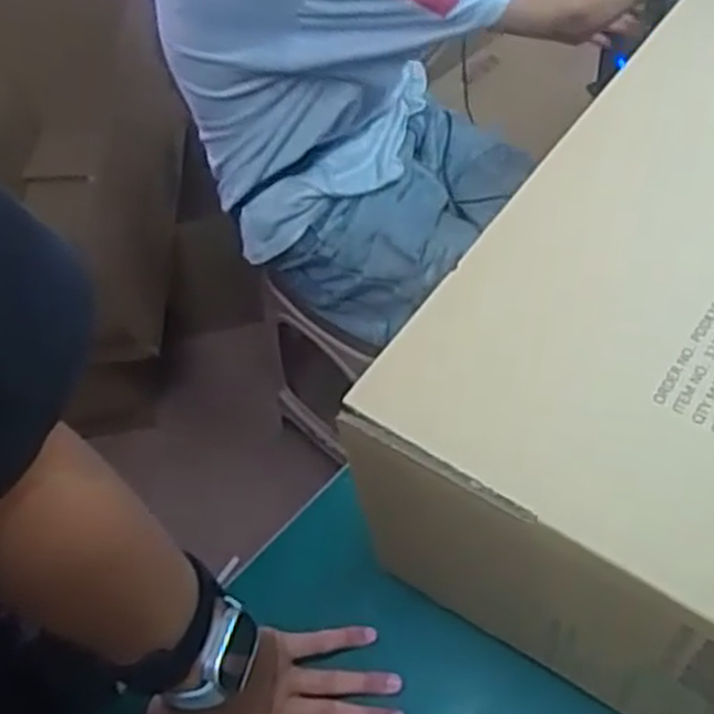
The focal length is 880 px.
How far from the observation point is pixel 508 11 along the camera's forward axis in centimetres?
80.1

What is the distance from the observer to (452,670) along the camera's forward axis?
0.639m

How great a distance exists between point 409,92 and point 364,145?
4.20 inches

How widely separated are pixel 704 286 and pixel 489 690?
331 millimetres

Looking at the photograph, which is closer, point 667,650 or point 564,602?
point 667,650

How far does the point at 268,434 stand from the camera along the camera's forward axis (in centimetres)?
153.0

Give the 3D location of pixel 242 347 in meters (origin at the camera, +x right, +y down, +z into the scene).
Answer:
(-0.191, -0.017, 1.600)

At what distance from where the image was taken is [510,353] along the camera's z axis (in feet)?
1.626

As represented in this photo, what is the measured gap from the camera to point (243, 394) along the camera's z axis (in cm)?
156.5

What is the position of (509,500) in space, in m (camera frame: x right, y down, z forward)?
(0.079, 0.073, 0.442)

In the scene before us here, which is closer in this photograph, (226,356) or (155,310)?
(155,310)

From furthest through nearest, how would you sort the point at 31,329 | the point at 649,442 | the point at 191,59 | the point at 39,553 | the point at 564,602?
1. the point at 191,59
2. the point at 564,602
3. the point at 649,442
4. the point at 39,553
5. the point at 31,329

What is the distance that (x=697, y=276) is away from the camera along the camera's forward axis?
1.628 ft

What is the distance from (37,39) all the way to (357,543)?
0.978 m

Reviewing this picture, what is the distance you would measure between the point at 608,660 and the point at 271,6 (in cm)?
63.2

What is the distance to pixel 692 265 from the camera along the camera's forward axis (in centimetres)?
50.1

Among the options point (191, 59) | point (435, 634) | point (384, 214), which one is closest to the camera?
point (435, 634)

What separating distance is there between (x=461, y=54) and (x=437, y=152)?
0.440m

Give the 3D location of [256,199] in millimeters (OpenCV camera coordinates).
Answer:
(-108, -181, 1037)

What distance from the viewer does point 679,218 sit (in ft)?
1.697

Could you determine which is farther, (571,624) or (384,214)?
(384,214)

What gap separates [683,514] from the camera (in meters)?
0.426

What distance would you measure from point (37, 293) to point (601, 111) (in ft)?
1.354
